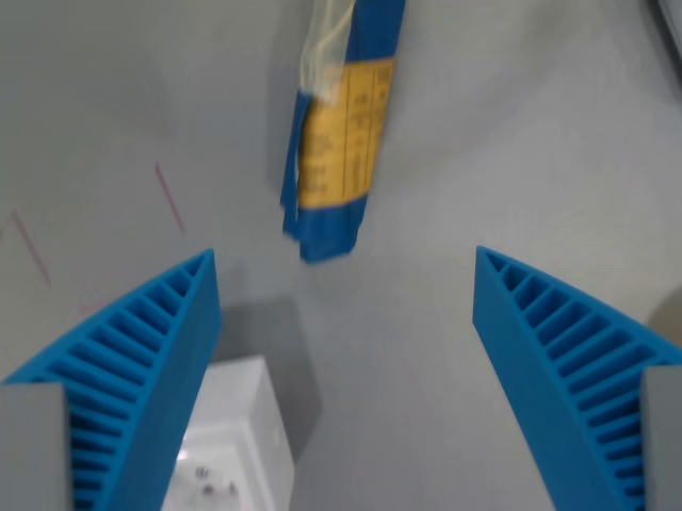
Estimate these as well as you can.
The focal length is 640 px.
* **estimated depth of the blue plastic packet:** 0.22 meters
